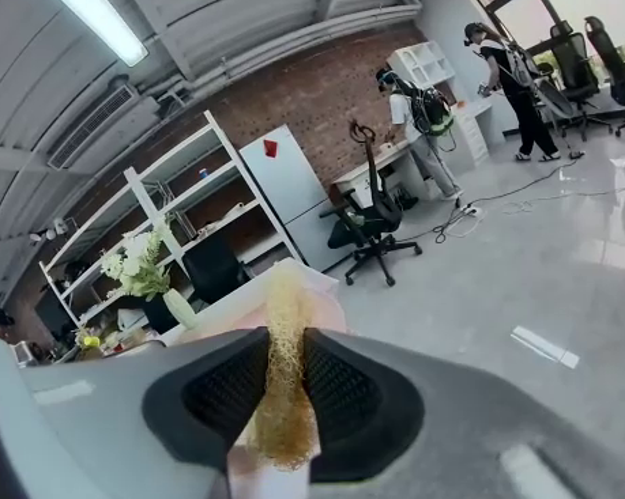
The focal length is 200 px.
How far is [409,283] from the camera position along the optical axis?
1.410m

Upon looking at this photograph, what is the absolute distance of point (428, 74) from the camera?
2.244 meters

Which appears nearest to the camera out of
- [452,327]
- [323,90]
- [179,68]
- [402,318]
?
[452,327]

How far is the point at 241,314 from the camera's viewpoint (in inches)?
18.24

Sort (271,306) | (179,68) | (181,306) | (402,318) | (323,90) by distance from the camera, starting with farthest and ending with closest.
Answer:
(323,90), (179,68), (402,318), (181,306), (271,306)

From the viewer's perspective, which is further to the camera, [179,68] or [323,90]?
[323,90]

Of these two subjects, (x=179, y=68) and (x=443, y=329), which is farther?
(x=179, y=68)

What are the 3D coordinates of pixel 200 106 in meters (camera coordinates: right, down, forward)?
(-1.360, -1.768, 1.960)

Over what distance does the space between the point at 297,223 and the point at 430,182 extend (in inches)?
67.85

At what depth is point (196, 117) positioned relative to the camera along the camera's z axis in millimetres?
1980

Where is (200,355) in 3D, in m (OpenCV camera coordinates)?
(-0.041, 0.042, 0.068)

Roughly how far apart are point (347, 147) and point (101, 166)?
3.296 m

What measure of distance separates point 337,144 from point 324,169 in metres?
0.372

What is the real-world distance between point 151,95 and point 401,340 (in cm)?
305.6

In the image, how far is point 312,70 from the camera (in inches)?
84.47

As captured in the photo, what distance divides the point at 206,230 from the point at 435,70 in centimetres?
388.4

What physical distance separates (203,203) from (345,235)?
1.748 meters

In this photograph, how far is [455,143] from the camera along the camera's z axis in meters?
2.314

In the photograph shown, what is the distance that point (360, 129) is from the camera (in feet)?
4.444

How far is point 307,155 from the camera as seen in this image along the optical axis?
7.894ft

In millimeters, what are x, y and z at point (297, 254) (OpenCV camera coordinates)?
(-144, 54, 1985)

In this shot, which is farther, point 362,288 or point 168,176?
point 168,176

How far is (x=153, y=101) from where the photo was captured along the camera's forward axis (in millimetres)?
1428
